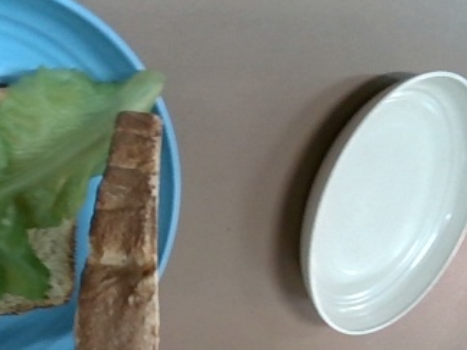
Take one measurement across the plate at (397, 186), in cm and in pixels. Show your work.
Real span ≈ 19.3 cm
Edge pixels: (330, 324), (454, 75)
Apparent span = √((454 − 330)² + (324 − 75)²) = 278 px
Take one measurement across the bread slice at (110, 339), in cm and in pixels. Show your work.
Real span ≈ 1.9 cm
Edge pixels: (77, 339), (157, 339)
Apparent span = 157 − 77 = 80 px
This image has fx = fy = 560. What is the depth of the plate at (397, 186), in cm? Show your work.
Distance from the camera = focal length × real span / apparent span = 560 × 19.3 / 278 = 38.9 cm
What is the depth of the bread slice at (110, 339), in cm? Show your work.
Distance from the camera = focal length × real span / apparent span = 560 × 1.9 / 80 = 13.3 cm
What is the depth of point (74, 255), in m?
0.268
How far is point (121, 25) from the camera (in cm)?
25.7
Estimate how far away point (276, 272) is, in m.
0.384
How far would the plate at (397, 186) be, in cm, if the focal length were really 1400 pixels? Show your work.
Distance from the camera = focal length × real span / apparent span = 1400 × 19.3 / 278 = 97.2 cm
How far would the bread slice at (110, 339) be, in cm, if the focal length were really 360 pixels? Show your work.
Distance from the camera = focal length × real span / apparent span = 360 × 1.9 / 80 = 8.6 cm
